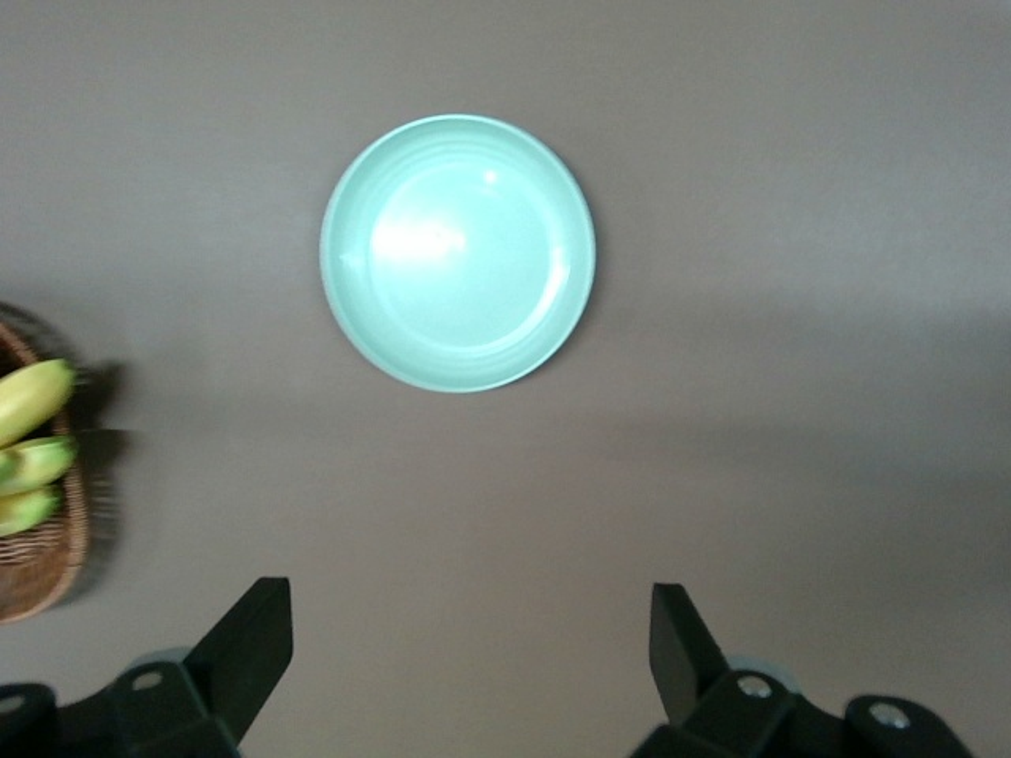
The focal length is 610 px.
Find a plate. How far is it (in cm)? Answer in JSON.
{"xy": [458, 253], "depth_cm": 46.7}
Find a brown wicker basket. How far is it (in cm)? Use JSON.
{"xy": [43, 556], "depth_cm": 53.0}
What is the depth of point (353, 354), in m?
0.490
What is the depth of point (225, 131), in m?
0.463
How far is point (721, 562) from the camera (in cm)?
50.5
